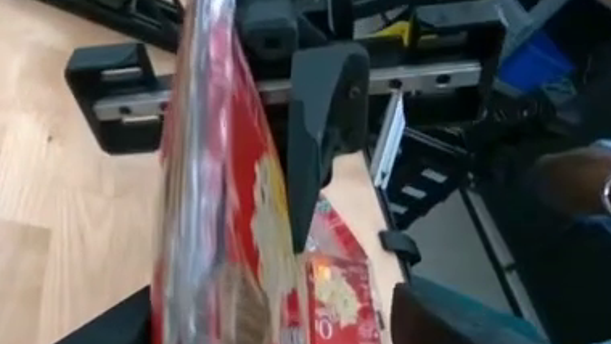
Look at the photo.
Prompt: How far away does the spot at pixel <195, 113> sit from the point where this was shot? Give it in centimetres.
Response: ~9.4 centimetres

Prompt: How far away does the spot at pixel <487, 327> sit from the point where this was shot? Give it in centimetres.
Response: ~8.4 centimetres

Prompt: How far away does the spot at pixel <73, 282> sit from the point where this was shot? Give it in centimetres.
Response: ~34.6 centimetres

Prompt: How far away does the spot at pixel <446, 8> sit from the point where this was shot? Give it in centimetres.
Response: ~22.4 centimetres

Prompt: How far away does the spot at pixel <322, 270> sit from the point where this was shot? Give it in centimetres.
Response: ~47.7 centimetres

